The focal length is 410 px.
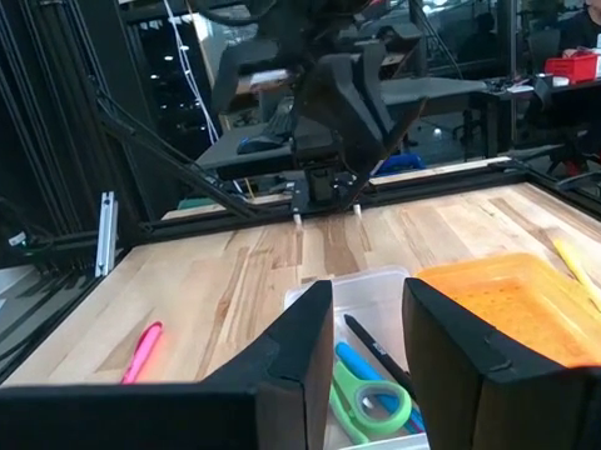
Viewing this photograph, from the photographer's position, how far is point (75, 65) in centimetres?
64.7

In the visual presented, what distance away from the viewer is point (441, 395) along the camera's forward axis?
73 millimetres

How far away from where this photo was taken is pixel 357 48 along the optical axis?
0.310 m

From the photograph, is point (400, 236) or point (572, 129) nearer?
point (400, 236)

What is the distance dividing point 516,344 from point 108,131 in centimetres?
73.8

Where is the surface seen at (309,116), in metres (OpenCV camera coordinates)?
(0.008, -0.086, 0.320)

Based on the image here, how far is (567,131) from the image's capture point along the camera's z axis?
2556 millimetres

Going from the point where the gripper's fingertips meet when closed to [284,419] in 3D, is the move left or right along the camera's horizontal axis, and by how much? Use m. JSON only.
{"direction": "left", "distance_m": 0.020}

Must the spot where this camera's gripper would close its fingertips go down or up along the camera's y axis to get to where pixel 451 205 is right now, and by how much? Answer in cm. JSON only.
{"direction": "up", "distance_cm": 5.1}

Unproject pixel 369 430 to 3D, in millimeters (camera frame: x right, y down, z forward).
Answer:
(48, 142, 275)

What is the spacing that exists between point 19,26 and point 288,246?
8.732ft

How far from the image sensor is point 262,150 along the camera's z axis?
3.523ft

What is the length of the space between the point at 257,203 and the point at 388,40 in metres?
0.541

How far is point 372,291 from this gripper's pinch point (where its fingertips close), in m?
0.332

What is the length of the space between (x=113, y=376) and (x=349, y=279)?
10.21 inches

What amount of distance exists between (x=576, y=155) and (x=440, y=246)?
277.5 centimetres

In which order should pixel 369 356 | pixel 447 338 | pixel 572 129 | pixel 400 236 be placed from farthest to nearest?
pixel 572 129 > pixel 400 236 > pixel 369 356 > pixel 447 338

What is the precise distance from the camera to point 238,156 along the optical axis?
42.31 inches

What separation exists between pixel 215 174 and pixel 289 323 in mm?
1031

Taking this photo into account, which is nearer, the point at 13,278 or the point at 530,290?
the point at 530,290

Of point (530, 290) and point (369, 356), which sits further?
point (530, 290)

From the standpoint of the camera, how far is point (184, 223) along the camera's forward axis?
799 millimetres

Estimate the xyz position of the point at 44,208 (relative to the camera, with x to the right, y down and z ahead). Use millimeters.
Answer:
(-1711, -114, 2811)

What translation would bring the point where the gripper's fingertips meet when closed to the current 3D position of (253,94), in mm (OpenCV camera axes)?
(-52, -113, 186)

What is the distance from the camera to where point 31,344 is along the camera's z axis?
507 millimetres

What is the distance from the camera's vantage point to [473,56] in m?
3.298

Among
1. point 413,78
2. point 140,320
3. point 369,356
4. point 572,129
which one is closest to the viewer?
point 369,356
